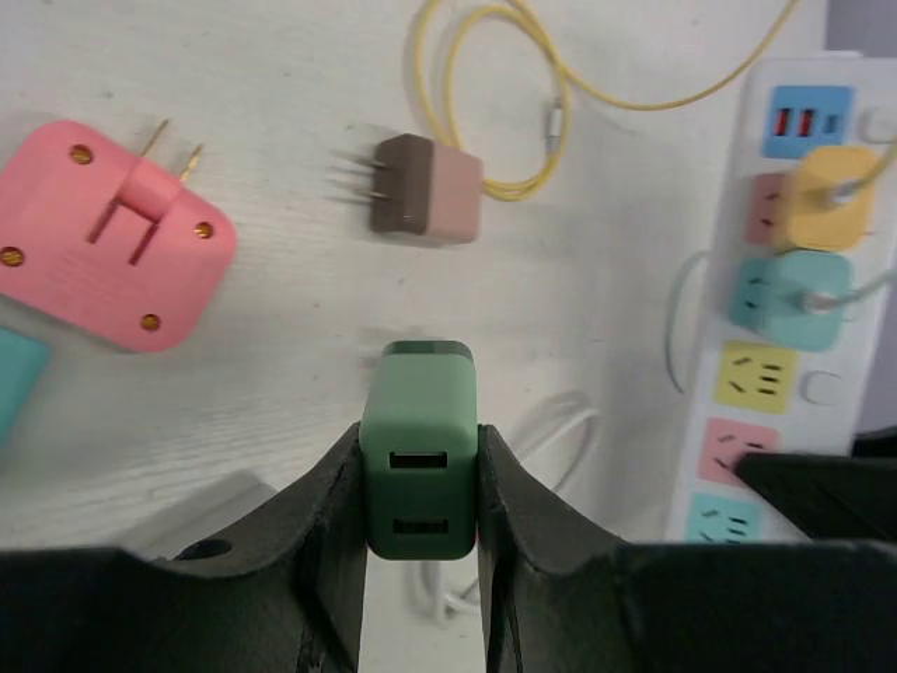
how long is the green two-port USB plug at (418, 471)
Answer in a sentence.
It's about 55mm long.
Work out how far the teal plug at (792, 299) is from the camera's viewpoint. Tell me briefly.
234mm or so.
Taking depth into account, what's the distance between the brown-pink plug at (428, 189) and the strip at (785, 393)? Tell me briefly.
202mm
